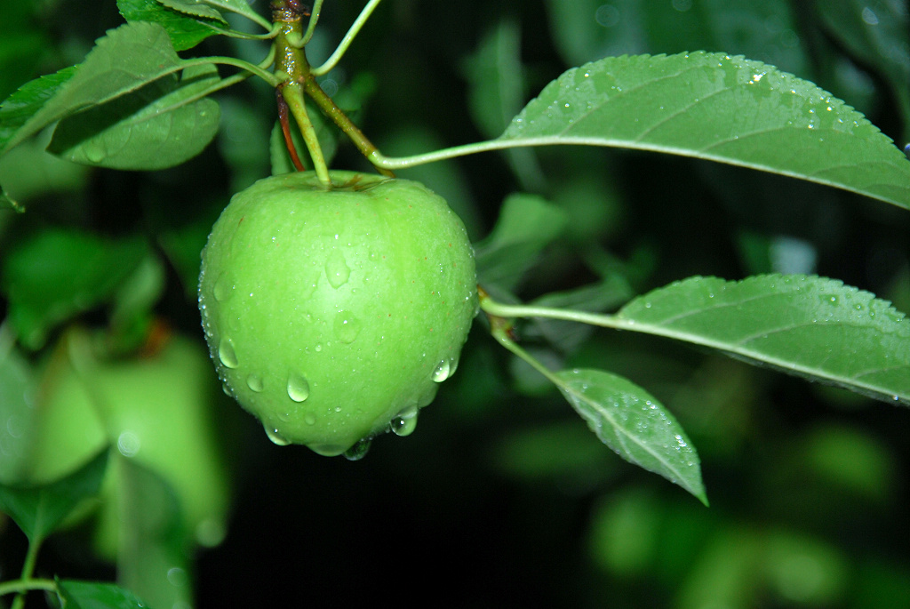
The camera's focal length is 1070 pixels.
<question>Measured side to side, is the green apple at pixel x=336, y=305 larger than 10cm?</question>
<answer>No.</answer>
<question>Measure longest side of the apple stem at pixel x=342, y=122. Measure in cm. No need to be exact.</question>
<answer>3cm.</answer>
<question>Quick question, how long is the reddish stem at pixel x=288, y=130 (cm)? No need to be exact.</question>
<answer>2cm.</answer>
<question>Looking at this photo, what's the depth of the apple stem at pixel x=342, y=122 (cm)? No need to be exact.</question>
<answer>27cm.</answer>
